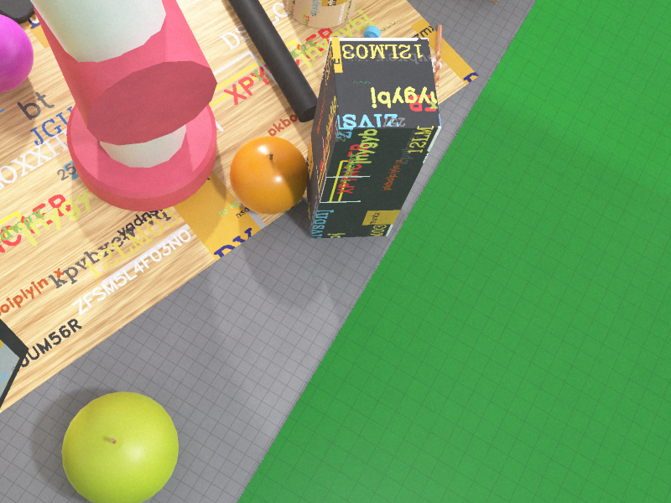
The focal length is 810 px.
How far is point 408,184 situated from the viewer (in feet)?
2.01

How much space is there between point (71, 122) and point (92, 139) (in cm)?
2.4

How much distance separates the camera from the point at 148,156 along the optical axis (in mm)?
651

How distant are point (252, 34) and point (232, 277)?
0.23 m

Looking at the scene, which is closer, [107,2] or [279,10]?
[107,2]

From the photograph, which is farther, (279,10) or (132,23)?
(279,10)

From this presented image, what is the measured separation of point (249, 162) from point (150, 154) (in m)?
0.08

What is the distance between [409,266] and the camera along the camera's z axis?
5.260 feet

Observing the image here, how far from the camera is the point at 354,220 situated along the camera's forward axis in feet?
2.20

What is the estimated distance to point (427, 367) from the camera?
1535 millimetres

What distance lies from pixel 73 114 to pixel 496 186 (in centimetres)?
115.4

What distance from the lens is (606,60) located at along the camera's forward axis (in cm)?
184.1

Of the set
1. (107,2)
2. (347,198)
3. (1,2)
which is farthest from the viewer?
(1,2)

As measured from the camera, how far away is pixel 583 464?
150.6cm

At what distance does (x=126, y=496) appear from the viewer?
21.96 inches

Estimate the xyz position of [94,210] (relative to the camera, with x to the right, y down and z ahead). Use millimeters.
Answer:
(-205, -35, 688)

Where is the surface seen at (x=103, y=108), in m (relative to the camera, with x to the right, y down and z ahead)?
(-0.153, -0.094, 0.533)

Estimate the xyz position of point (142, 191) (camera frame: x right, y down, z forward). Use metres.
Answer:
(-0.158, -0.049, 0.662)

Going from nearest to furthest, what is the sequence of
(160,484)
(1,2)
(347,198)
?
(160,484)
(347,198)
(1,2)

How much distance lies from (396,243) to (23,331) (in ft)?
3.42

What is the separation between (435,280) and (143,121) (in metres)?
1.09

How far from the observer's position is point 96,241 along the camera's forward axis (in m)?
0.68

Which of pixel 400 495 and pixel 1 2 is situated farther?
pixel 400 495
